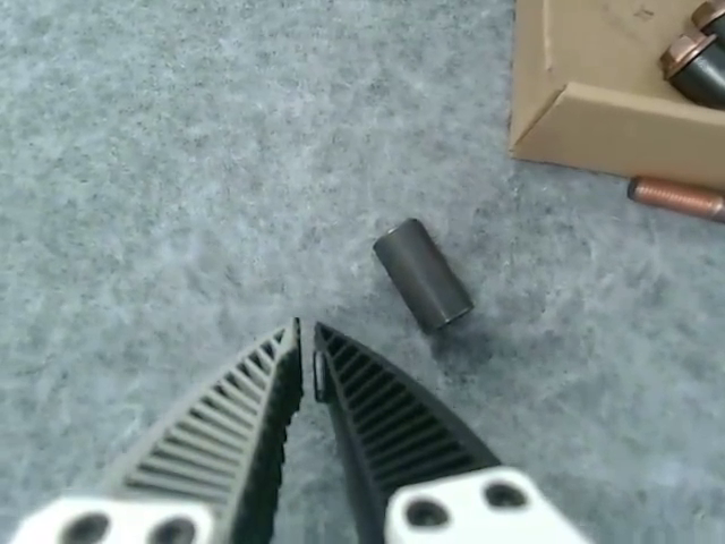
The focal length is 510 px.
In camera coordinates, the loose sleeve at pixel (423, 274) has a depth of 6.3 inches.
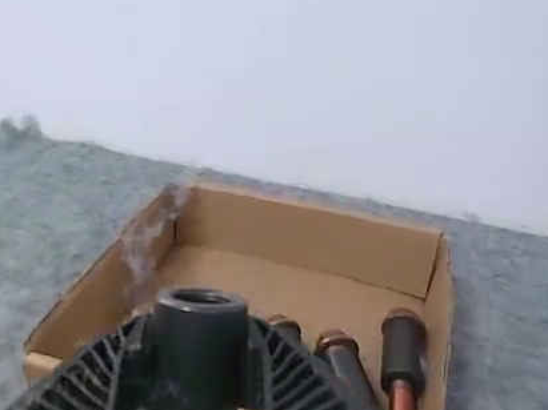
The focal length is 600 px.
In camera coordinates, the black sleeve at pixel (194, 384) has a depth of 4.4 inches.
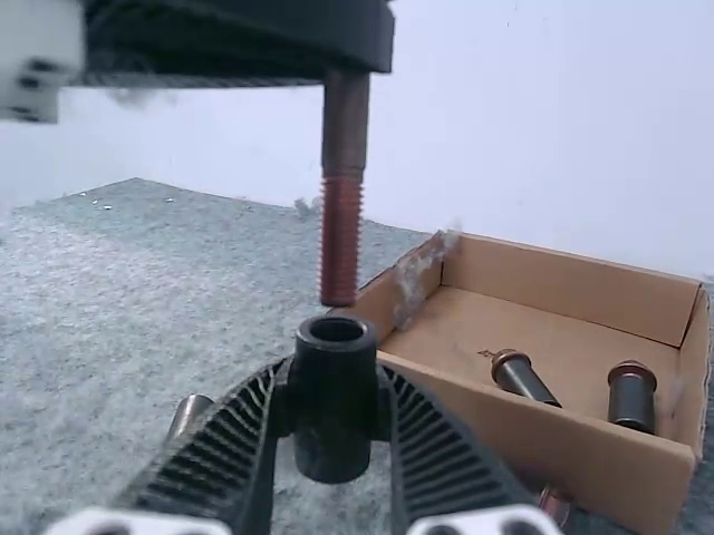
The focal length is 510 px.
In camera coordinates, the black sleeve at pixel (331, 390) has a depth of 4.4 inches.
